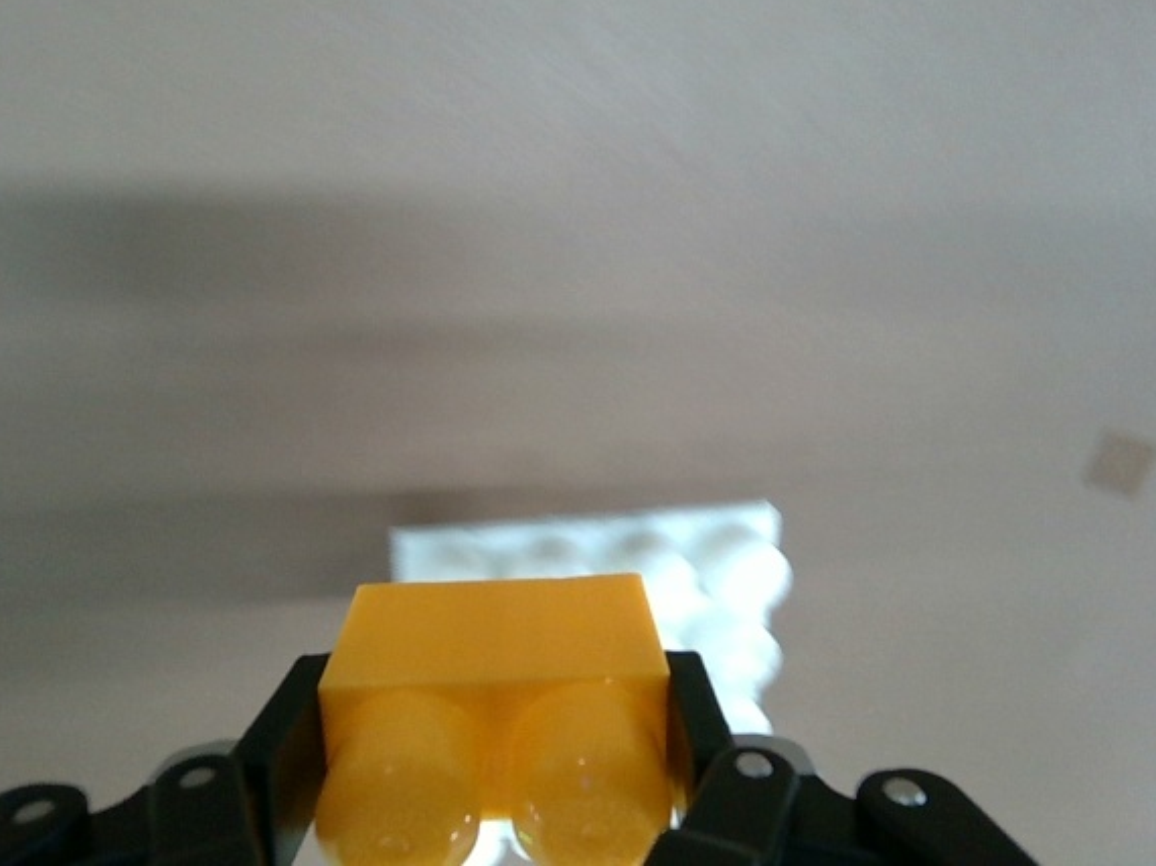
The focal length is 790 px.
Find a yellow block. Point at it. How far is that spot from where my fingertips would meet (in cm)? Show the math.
Where the fingertips would meet: pixel (501, 685), depth ≈ 16.4 cm
Yellow block: pixel (501, 699), depth ≈ 13.9 cm
Ahead = object depth − fingertip depth = 13.9 − 16.4 = -2.5 cm
Right of the fingertips ≈ 0.1 cm
Down from the fingertips ≈ -0.7 cm
Total distance = √(ahead² + right² + down²) = √((-2.5)² + 0.1² + (-0.7)²) = 2.6 cm
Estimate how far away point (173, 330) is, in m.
0.220
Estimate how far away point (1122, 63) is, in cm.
24.7
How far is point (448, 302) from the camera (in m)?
0.232
